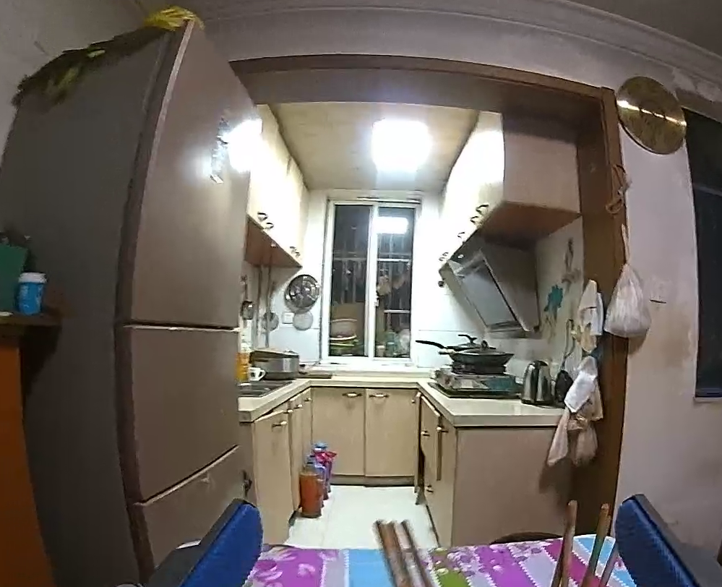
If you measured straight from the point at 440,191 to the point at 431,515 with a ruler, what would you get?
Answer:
roughly 253 cm
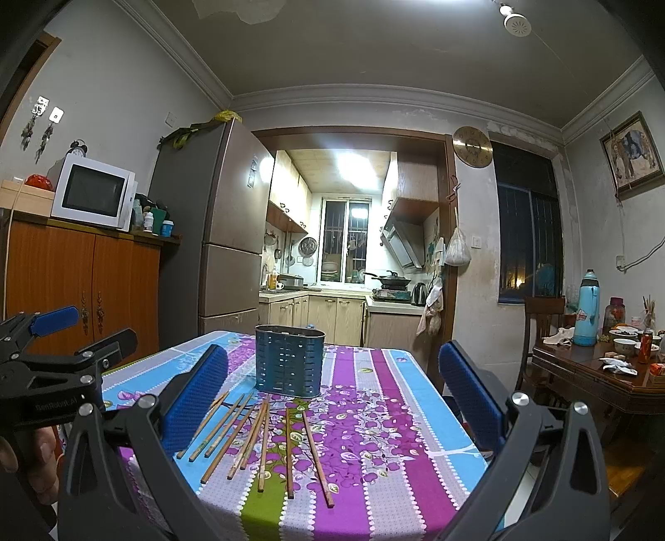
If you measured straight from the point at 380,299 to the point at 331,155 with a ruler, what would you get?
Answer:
roughly 165 cm
